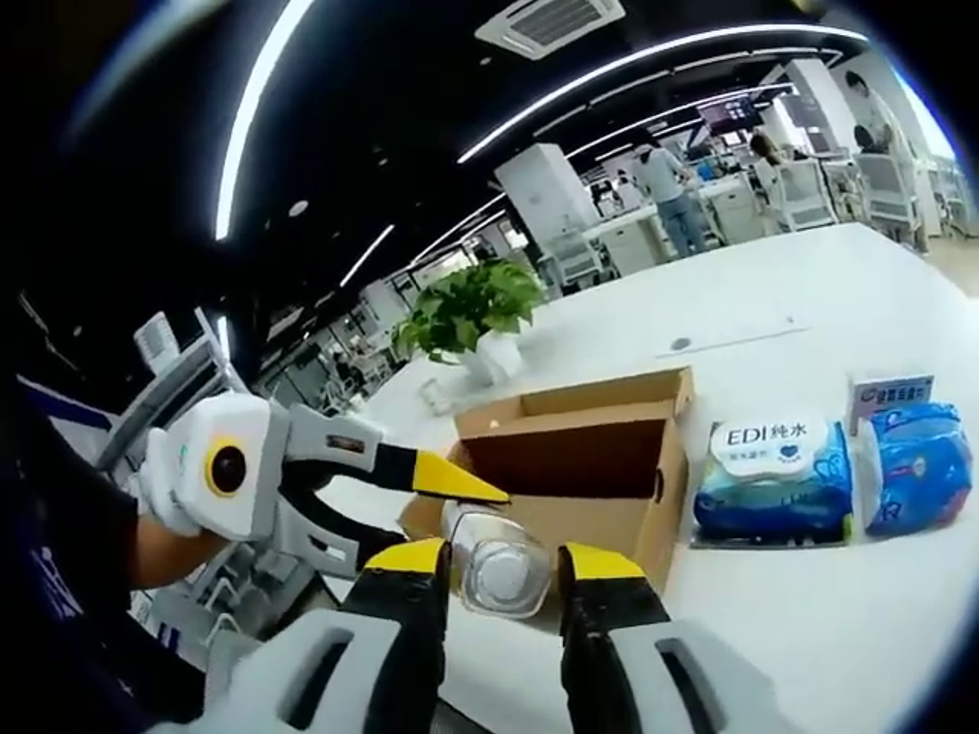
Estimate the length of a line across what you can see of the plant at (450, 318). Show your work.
True size: about 36.6 cm
Opposite edges: (395, 345), (532, 280)
Apparent size = sqrt((532 - 395)^2 + (345 - 280)^2) = 152 px
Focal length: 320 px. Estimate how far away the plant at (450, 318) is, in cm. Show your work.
Distance = focal length * true size / apparent size = 320 * 36.6 / 152 = 77.1 cm
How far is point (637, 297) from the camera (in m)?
0.81
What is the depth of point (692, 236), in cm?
211.2
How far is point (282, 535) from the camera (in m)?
0.14
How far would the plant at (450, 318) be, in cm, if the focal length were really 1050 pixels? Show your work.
Distance = focal length * true size / apparent size = 1050 * 36.6 / 152 = 252.8 cm
